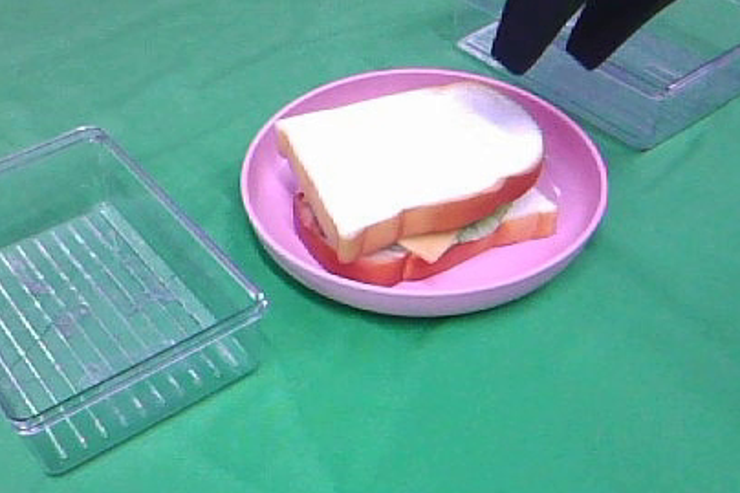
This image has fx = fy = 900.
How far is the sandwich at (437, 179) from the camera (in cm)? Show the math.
Real size ≈ 13.9 cm
Opposite edges: (293, 211), (542, 156)
Apparent size = √((542 - 293)² + (211 - 156)²) = 255 px
Distance = focal length · real size / apparent size = 900 · 13.9 / 255 = 49.1 cm
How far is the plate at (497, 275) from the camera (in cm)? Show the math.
Real size ≈ 20.6 cm
Opposite edges: (242, 192), (607, 192)
Apparent size = 607 - 242 = 365 px
Distance = focal length · real size / apparent size = 900 · 20.6 / 365 = 50.8 cm
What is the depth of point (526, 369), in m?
0.47
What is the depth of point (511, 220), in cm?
50.7
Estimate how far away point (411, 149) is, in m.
0.51
